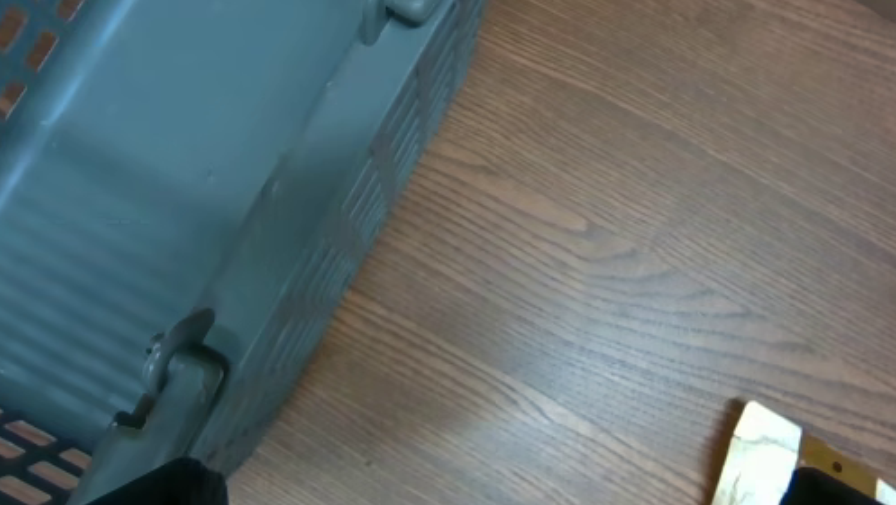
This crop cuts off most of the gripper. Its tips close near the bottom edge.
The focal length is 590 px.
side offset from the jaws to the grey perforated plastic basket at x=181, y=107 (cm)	left: 21.9
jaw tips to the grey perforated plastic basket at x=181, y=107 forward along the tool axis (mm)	343
